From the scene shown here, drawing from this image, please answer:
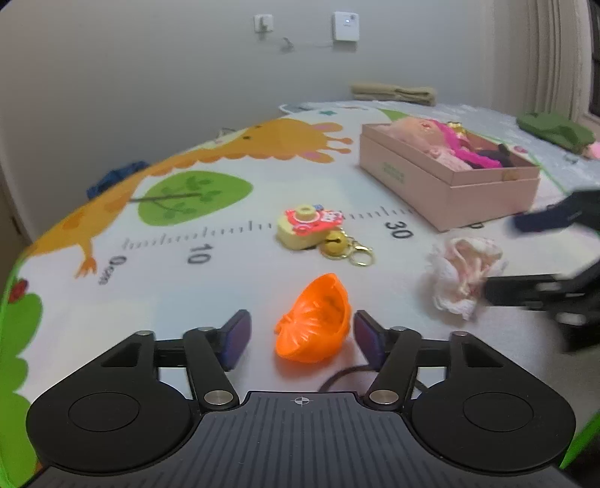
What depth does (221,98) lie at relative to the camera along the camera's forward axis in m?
1.108

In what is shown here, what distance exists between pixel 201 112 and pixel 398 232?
1.176 meters

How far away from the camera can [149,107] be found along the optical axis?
1.017 metres

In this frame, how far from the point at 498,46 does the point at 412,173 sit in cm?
197.2

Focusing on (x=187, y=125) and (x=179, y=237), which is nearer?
(x=179, y=237)

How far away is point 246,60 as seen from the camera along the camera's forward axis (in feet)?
3.393

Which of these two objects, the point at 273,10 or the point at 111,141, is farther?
the point at 111,141

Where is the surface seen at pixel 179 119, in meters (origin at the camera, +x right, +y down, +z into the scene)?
(-0.553, -0.587, 1.099)

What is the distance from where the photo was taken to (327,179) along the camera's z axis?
0.375 meters

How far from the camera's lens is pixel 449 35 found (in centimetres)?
110.1

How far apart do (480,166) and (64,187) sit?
1.646m

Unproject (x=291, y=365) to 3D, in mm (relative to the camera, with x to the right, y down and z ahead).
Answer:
(-6, 72, 162)

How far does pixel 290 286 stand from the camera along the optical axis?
0.217 meters

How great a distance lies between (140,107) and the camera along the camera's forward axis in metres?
0.999

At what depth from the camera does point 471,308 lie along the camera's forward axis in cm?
16.7

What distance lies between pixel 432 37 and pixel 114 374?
1.782m

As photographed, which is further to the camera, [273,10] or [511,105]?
[511,105]
